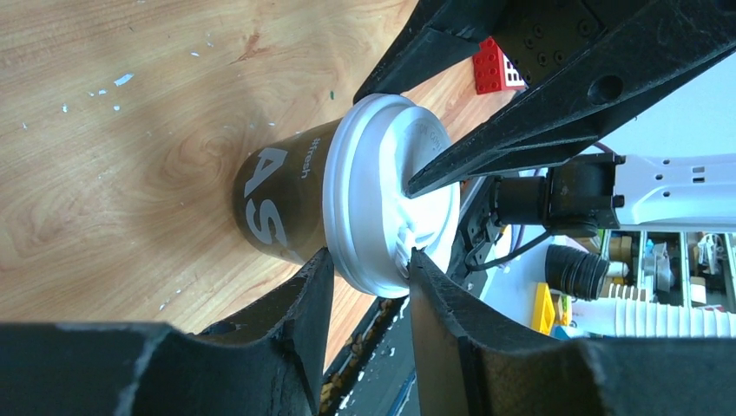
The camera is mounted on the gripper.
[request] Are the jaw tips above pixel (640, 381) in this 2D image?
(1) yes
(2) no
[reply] (1)
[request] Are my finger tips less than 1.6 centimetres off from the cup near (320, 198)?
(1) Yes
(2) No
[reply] (2)
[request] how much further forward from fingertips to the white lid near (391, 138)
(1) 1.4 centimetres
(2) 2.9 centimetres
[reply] (2)
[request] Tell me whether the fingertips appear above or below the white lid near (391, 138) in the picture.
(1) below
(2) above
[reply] (1)
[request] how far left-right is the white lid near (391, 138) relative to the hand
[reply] right: 0.8 centimetres
